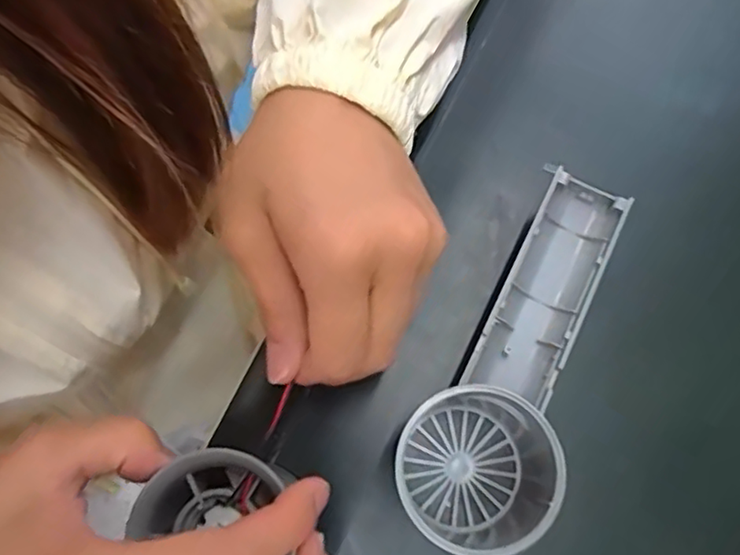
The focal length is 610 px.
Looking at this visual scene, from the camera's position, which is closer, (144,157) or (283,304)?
(283,304)

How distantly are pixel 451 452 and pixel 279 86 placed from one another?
0.523 feet

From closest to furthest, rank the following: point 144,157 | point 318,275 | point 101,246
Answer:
point 318,275, point 144,157, point 101,246

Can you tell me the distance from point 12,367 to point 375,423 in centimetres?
15.8

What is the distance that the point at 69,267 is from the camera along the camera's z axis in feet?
0.845

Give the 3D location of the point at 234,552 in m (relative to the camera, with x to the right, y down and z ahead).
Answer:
(-0.039, 0.080, 0.173)

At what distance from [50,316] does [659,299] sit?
0.272m

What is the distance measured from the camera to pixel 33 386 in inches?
10.29

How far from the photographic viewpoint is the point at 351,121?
0.213 m

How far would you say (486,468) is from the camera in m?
0.252

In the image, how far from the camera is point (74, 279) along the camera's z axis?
26.0 cm

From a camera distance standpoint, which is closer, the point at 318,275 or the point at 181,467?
the point at 318,275

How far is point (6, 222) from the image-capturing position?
241mm

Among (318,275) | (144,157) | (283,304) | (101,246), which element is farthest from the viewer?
(101,246)

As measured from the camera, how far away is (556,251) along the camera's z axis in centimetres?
26.2

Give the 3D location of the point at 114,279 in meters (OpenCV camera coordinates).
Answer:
(-0.112, 0.001, 0.268)

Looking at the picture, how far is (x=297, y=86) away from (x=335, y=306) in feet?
0.262

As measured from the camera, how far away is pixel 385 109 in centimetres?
21.9

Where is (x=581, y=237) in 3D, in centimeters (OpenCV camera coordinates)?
(9.1, -1.7, 26.2)

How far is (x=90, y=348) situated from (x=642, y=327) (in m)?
0.251

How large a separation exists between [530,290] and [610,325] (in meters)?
0.056

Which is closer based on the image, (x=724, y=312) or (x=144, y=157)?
(x=144, y=157)

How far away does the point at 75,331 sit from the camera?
263 mm
